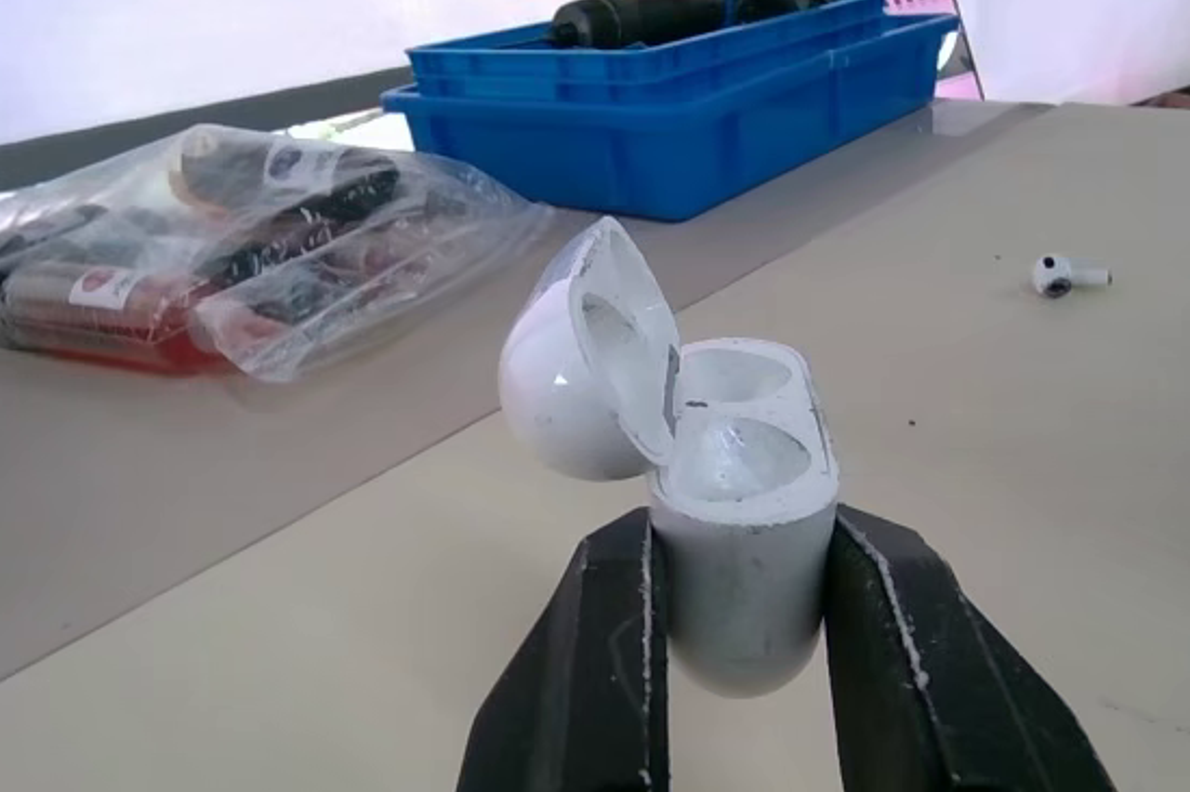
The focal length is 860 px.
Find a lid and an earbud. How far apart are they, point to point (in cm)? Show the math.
Lid: at (622, 319), depth ≈ 9.5 cm
Earbud: at (1054, 275), depth ≈ 32.3 cm
Gap across the image ≈ 16.2 cm
Depth gap = 32.3 - 9.5 = 22.8 cm
Distance = sqrt(gap across the image^2 + depth gap^2) = sqrt(16.2^2 + 22.8^2) = 28.0 cm
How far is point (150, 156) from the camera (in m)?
0.404
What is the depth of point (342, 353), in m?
0.319
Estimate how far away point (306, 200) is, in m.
0.363
